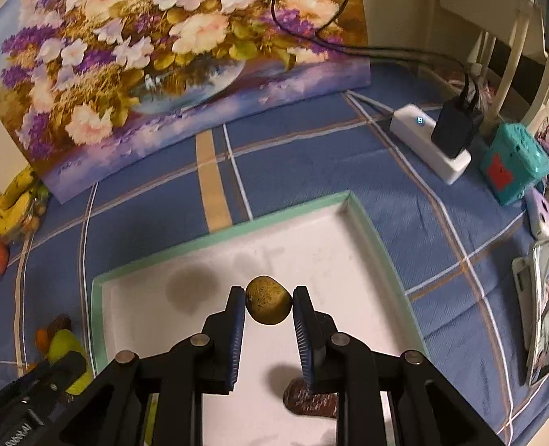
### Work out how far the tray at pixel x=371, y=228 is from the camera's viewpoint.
20.5 cm

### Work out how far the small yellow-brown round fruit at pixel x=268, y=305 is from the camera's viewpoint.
11.2 cm

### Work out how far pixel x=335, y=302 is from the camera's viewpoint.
20.7 cm

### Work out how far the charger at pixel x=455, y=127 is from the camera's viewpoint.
20.0 cm

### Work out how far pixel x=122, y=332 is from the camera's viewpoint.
21.4 cm

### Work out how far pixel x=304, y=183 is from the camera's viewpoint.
26.8 cm

